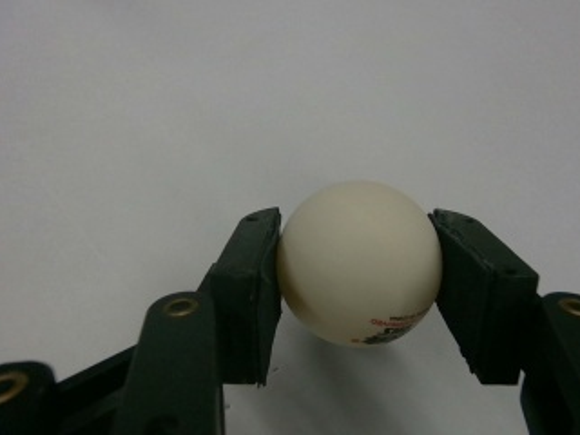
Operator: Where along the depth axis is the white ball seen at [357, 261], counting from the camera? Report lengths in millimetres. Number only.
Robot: 73
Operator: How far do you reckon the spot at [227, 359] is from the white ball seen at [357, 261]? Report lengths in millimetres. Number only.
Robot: 31
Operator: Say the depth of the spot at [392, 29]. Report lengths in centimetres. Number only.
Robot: 20.1
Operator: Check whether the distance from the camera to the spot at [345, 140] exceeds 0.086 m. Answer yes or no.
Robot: yes
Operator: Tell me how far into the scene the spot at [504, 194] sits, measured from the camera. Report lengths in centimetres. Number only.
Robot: 15.7
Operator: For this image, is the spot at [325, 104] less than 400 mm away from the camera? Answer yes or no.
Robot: yes
